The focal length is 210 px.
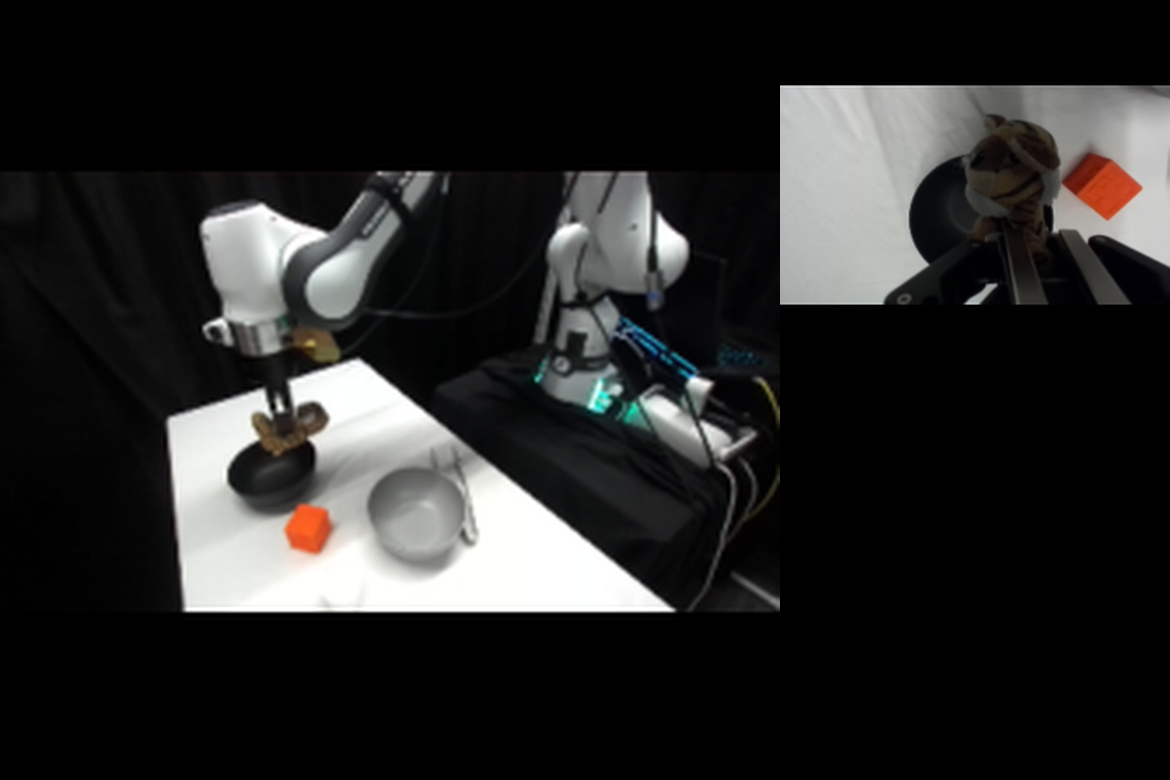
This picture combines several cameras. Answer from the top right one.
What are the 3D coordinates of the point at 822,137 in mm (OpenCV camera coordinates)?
(-210, -84, 288)

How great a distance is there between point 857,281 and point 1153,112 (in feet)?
1.67

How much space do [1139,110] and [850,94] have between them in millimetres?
368

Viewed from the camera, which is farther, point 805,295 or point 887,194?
point 805,295

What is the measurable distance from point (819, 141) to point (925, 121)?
152 mm

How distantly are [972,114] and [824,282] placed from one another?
0.38 metres

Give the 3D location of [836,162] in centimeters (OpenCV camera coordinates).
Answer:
(-19.8, -5.0, 29.9)

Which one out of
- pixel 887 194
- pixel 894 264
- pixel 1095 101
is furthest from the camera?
pixel 894 264

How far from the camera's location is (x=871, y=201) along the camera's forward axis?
317 millimetres

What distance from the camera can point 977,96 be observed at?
26.6 centimetres

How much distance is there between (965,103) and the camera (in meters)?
0.27

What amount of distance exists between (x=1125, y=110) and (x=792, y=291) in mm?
599

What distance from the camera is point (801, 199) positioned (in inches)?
12.57

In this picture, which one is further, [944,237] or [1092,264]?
[944,237]

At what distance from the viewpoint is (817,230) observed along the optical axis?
1.103 feet

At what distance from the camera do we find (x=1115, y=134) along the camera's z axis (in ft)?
0.90

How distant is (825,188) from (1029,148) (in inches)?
12.57

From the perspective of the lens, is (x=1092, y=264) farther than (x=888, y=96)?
No

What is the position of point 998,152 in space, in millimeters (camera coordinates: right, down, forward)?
(13, -26, 119)

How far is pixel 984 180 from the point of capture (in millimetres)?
119

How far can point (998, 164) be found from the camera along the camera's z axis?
0.12 metres

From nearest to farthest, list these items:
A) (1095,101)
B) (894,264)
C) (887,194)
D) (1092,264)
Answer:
(1092,264)
(1095,101)
(887,194)
(894,264)

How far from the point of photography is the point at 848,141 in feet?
0.95
